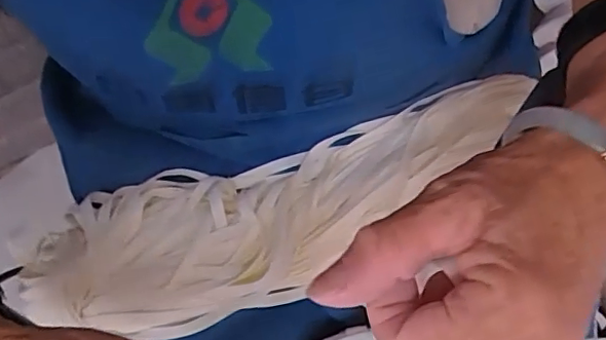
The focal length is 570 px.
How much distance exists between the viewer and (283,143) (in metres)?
0.404

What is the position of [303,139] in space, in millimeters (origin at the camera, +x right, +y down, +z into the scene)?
(2, -22, 404)

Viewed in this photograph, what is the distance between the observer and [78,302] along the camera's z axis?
0.386 metres

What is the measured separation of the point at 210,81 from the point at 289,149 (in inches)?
3.61

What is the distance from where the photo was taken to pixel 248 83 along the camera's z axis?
342 millimetres

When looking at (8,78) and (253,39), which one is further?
(8,78)

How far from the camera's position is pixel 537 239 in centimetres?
16.5

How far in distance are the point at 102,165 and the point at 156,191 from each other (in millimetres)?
56

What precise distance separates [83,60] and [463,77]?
0.247 m

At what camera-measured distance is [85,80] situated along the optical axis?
0.366 meters

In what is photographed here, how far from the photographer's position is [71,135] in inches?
17.93

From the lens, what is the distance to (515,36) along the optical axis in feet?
1.429

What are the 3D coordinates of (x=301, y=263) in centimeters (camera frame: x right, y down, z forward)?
(0.0, 6.2, 37.9)

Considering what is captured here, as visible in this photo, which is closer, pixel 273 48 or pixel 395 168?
pixel 273 48

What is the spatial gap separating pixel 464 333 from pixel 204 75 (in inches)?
8.72

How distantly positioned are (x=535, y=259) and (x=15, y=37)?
2.311 feet

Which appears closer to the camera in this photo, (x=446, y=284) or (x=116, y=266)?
(x=446, y=284)

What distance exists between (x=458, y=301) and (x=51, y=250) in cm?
33.1

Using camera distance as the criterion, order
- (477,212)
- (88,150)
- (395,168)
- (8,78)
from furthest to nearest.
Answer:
(8,78), (88,150), (395,168), (477,212)

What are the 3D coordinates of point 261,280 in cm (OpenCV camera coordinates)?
(-2.5, 7.0, 36.6)

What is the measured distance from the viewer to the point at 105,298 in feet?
1.243

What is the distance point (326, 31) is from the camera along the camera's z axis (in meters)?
0.319

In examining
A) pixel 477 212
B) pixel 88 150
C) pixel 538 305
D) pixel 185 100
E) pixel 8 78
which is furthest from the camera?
pixel 8 78
